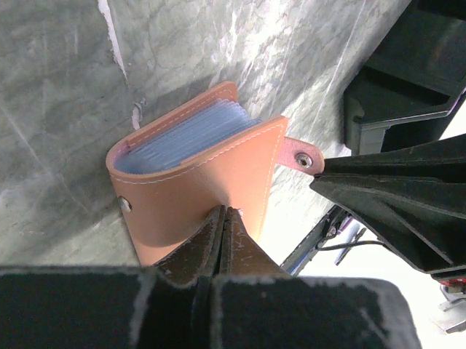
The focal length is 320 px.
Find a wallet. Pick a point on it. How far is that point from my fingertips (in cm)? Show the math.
Where the fingertips would meet: pixel (225, 213), depth ~ 14.9 cm
Wallet: pixel (170, 193), depth ~ 11.6 cm
Ahead = object depth - fingertip depth = 11.6 - 14.9 = -3.3 cm
Right of the fingertips ~ -1.9 cm
Down from the fingertips ~ -1.1 cm
Straight-line distance = sqrt(ahead**2 + right**2 + down**2) = sqrt((-3.3)**2 + (-1.9)**2 + (-1.1)**2) = 4.0 cm
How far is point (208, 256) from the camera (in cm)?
8.7
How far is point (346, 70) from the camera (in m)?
0.25
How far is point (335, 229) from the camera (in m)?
0.53
